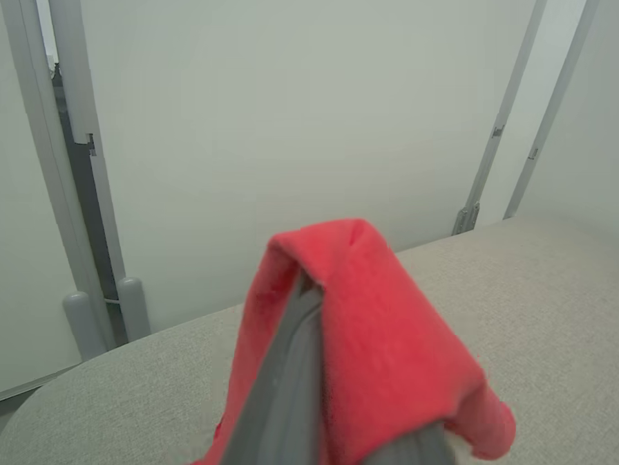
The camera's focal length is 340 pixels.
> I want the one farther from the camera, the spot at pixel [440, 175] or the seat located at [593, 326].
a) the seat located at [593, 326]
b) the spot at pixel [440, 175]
b
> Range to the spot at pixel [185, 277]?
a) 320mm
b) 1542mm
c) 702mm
c
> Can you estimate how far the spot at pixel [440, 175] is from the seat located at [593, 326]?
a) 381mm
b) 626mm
b
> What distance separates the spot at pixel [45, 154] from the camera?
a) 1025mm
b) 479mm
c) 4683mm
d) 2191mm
b
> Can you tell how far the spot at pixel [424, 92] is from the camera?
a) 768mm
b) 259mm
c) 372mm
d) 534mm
a
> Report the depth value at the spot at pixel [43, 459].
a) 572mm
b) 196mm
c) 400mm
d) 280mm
d
